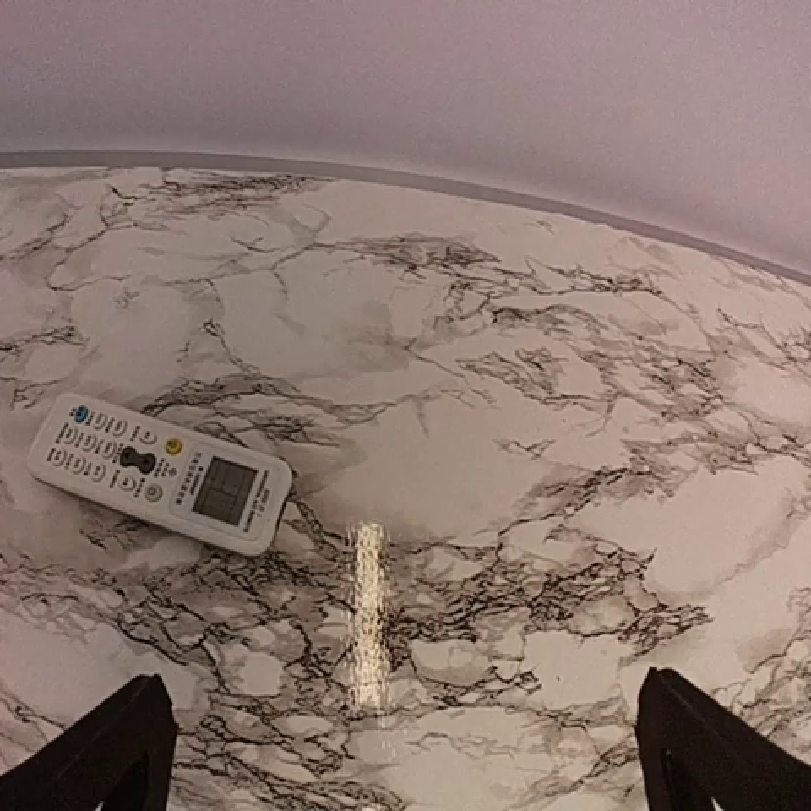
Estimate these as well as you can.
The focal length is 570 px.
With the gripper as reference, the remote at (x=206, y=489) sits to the left.
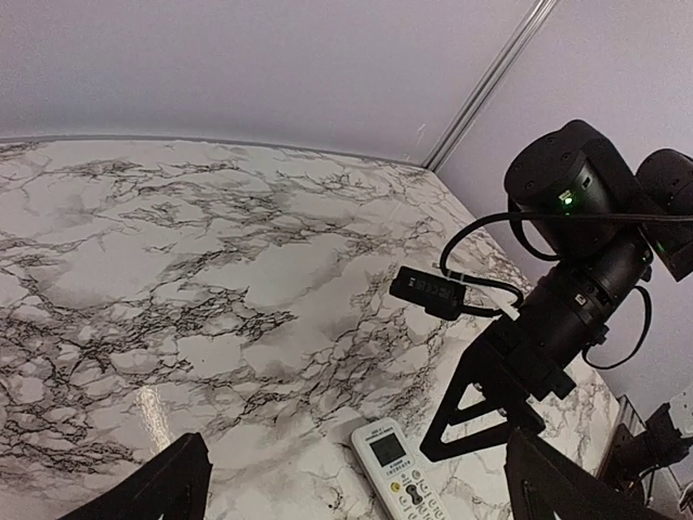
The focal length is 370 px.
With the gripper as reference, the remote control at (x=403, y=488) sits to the right.
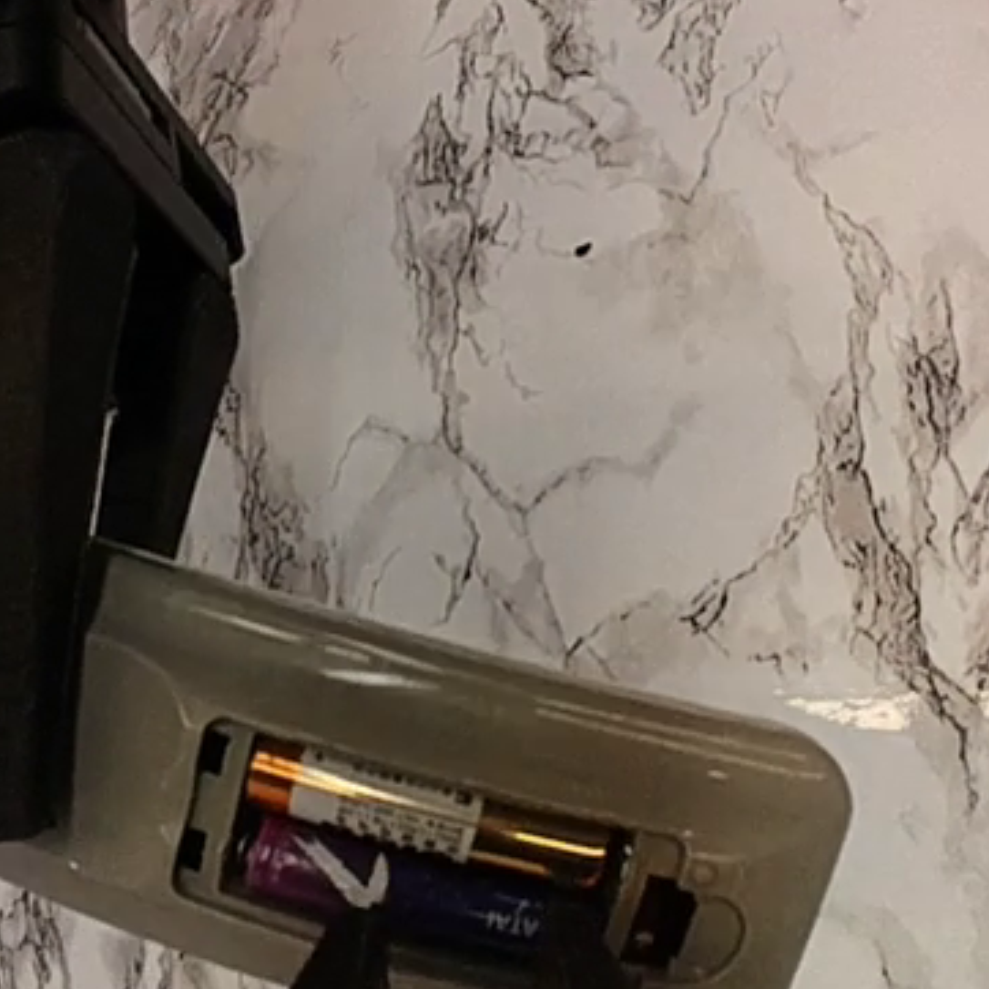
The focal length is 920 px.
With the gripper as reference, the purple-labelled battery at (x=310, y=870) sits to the left.
